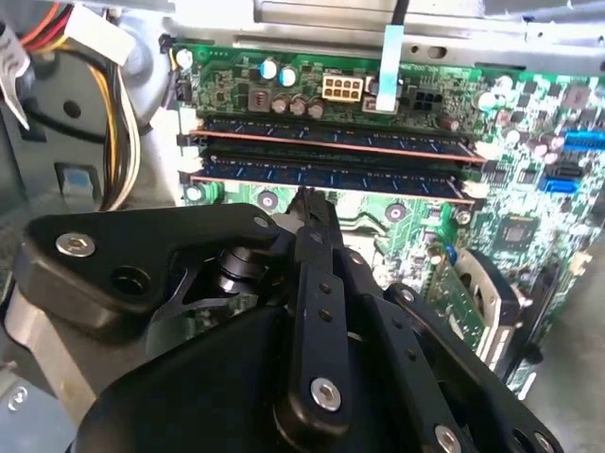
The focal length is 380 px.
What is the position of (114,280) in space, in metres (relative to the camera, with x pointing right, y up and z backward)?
(-0.035, -0.010, -0.070)

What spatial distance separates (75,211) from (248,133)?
140 millimetres

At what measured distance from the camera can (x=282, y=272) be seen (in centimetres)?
10.9

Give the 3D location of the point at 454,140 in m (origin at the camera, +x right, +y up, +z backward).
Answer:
(0.076, 0.043, -0.186)

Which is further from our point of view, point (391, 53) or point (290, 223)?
point (391, 53)

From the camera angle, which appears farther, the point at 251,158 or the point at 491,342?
the point at 251,158

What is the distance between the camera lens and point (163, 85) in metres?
0.20

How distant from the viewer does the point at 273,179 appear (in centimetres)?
18.4

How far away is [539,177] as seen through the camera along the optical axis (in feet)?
0.67

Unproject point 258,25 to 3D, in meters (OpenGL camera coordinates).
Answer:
(-0.022, 0.101, -0.186)

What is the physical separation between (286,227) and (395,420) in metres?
0.07

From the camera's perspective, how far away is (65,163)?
22.7 centimetres

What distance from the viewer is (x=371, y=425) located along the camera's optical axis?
0.223 ft

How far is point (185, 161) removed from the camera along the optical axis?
19.6 centimetres

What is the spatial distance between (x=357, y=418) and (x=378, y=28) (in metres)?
0.18

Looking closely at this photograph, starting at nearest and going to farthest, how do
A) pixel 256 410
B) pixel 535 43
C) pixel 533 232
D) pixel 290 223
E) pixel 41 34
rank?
pixel 256 410 < pixel 290 223 < pixel 41 34 < pixel 535 43 < pixel 533 232

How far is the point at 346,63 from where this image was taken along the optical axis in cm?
18.2

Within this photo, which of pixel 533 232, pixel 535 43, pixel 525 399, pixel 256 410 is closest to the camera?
pixel 256 410

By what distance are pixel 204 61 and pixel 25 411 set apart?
16.3 centimetres

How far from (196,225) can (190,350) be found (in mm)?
36

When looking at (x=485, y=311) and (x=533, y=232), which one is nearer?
(x=485, y=311)

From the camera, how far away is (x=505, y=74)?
0.18m
